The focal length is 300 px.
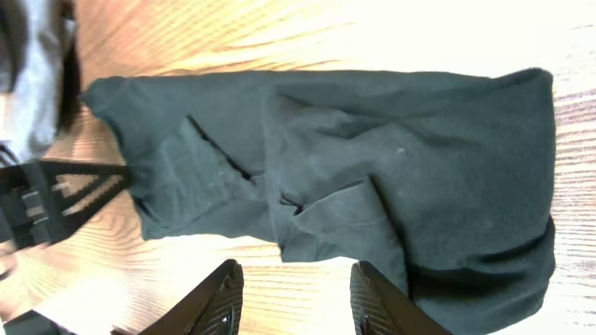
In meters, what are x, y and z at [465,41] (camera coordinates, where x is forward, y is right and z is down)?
(0.166, 0.094, -0.069)

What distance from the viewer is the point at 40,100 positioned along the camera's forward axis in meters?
0.354

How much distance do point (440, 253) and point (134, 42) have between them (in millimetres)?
337

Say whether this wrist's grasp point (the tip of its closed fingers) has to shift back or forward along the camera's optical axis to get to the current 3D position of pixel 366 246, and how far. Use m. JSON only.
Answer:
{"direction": "forward", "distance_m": 0.094}

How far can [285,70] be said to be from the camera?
22.6 cm

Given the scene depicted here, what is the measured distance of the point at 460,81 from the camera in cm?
16.6

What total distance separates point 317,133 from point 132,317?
0.440 meters

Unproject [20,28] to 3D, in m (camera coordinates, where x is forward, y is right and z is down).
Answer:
(0.329, -0.301, -0.152)

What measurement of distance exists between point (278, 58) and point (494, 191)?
0.546ft

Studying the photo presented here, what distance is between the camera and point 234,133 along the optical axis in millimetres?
251

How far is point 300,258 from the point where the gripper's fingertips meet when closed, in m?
0.136

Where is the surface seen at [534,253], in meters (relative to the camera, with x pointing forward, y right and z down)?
(0.155, 0.124, 0.045)

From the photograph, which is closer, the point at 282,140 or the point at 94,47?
the point at 282,140

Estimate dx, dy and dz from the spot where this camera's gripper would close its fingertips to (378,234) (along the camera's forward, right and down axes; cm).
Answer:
(8.7, 5.0, 0.7)

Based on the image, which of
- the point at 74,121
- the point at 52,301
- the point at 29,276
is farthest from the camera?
the point at 29,276

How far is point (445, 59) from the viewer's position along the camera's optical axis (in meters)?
0.172

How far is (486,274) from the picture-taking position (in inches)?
6.56

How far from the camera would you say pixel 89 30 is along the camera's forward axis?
347 millimetres

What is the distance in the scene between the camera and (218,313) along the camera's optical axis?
72 mm

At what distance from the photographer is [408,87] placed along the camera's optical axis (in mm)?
180

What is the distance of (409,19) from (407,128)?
66mm

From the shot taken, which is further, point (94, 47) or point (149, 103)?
point (94, 47)

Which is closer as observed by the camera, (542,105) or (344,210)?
(542,105)

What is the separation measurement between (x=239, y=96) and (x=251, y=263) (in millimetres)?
159

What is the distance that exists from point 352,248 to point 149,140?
23.0 centimetres

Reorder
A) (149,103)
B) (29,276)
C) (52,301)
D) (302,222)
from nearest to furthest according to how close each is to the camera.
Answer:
1. (302,222)
2. (149,103)
3. (52,301)
4. (29,276)

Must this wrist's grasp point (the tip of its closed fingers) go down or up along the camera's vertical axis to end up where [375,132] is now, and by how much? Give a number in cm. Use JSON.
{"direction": "up", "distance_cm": 5.5}
